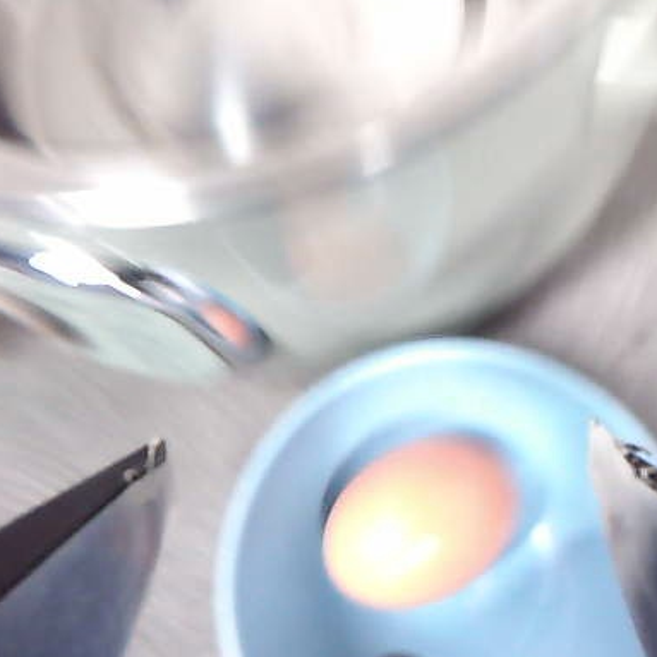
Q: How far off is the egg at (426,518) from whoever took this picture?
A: Around 220 mm.
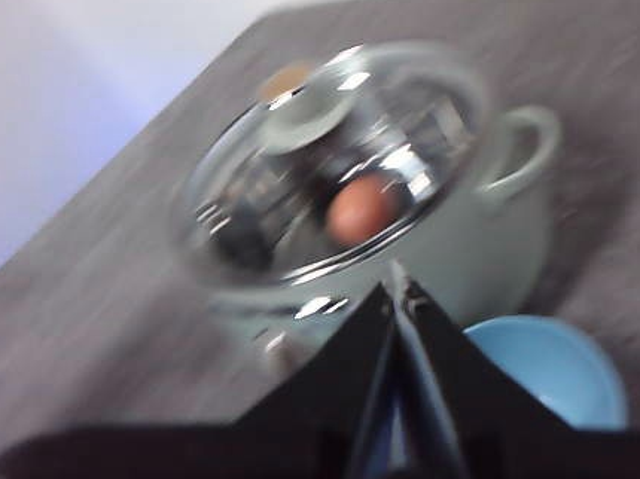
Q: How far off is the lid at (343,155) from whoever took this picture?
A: Around 543 mm.
